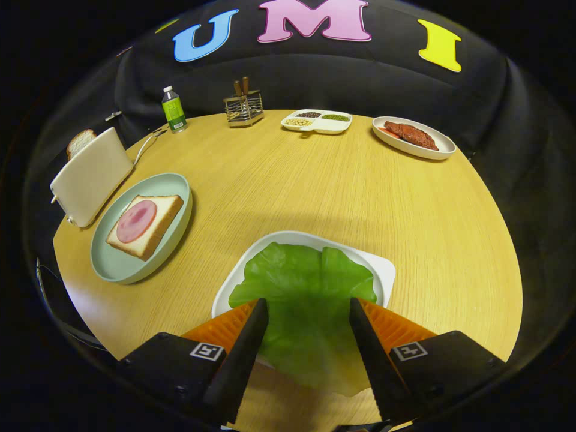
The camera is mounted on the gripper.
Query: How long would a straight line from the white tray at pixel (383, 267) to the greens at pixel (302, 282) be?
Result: 85 mm.
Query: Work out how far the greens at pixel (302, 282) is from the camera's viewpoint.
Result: 163 mm.
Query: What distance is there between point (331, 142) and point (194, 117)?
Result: 689 mm.
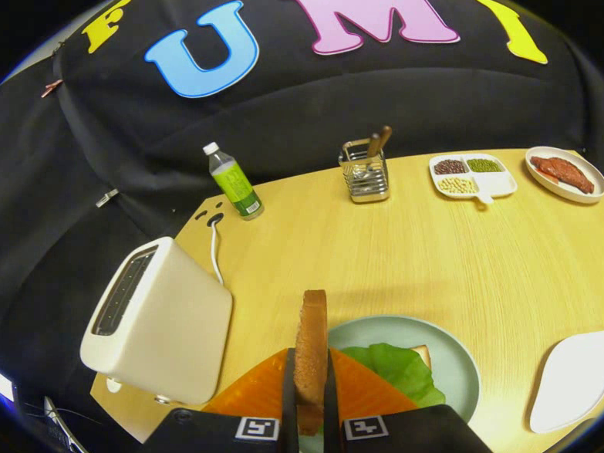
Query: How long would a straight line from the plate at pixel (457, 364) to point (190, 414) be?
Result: 237 mm.
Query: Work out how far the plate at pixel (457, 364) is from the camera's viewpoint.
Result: 174 mm.
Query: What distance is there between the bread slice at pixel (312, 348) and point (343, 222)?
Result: 345 mm.
